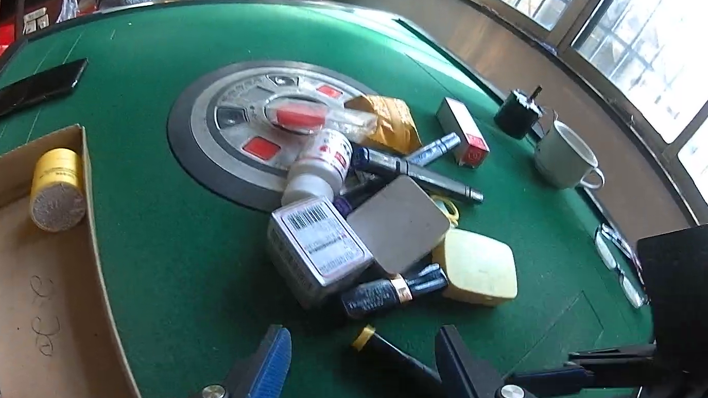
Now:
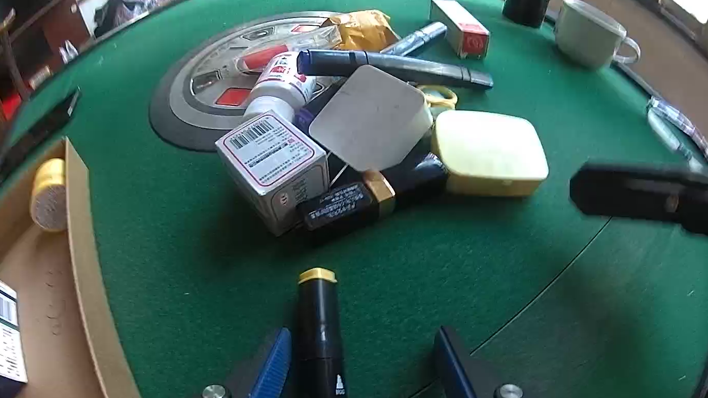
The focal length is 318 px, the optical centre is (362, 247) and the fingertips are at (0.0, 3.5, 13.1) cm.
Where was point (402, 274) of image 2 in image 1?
[404, 358]
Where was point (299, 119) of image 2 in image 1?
[338, 207]
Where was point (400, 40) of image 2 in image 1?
[424, 147]
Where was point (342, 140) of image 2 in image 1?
[376, 240]
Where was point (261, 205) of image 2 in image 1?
[313, 289]
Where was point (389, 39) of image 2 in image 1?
[412, 139]
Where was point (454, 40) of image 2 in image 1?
[459, 149]
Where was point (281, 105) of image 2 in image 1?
[326, 189]
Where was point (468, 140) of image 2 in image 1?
[467, 259]
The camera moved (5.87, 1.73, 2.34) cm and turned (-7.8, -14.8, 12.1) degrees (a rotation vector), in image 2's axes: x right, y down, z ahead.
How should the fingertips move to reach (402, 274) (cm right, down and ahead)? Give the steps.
In image 1: (404, 358)
Lens distortion: small
Without the rotation = (404, 358) rotated by (7.8, 14.8, -12.1) degrees = (508, 298)
Disparity in x = 508 - 402 = 106 px
Pixels from centre = 508 - 362 = 146 px
Depth = (focal length * move right - pixels from centre * move ahead) / disparity = (318 * 5.87 - 146 * 2.34) / 106 = (1866.66 - 341.64) / 106 = 1525.02 / 106 = 14.4 cm
Right of the camera = (x - centre x) * depth / focal length = (402 - 362) * 14.4 / 318 = 1.8 cm
Down from the camera = (y - centre y) * depth / focal length = (274 - 247) * 14.4 / 318 = 1.2 cm
Offset = (right, down, depth) - fingertips = (1.8, 1.2, 14.4) - (0.0, 3.5, 13.1) = (1.8, -2.3, 1.3) cm
Between the fingers? no
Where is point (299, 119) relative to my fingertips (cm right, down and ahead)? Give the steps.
In image 1: (338, 207)
Lens distortion: small
Without the rotation = (338, 207) rotated by (7.8, 14.8, -12.1) degrees = (408, 159)
Disparity in x = 408 - 299 = 109 px
Pixels from centre = 408 - 362 = 46 px
Depth = (focal length * move right - pixels from centre * move ahead) / disparity = (318 * 5.87 - 46 * 2.34) / 109 = (1866.66 - 107.64) / 109 = 1759.02 / 109 = 16.1 cm
Right of the camera ~ -3.4 cm
Down from the camera ~ -7.0 cm
Offset = (right, down, depth) - fingertips = (-3.4, -7.0, 16.1) - (0.0, 3.5, 13.1) = (-3.4, -10.5, 3.0) cm
Between the fingers? no
